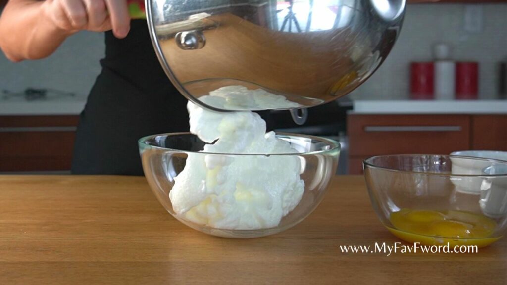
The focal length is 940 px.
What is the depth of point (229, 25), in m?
1.063
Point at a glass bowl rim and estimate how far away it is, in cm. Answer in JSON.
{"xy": [323, 139], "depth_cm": 120.7}
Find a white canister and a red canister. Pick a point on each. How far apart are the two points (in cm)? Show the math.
White canister: at (444, 80), depth: about 300.2 cm
Red canister: at (422, 80), depth: about 305.0 cm
Difference across the image: about 6.5 cm
Depth difference = 305.0 - 300.2 = 4.8 cm
Total distance = sqrt(difference across the image^2 + depth difference^2) = sqrt(6.5^2 + 4.8^2) = 8.1 cm
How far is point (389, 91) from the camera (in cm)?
317.0
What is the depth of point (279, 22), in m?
1.049
